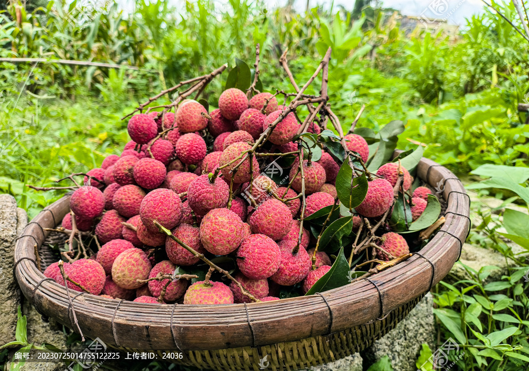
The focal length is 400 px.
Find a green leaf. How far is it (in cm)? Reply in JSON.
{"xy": [332, 276], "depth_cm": 27.2}
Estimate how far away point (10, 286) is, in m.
0.35
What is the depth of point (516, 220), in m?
0.39
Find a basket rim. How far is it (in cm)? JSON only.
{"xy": [250, 316], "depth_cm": 23.8}
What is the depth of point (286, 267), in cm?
28.6
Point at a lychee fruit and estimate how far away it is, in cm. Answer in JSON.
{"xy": [208, 293], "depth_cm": 26.5}
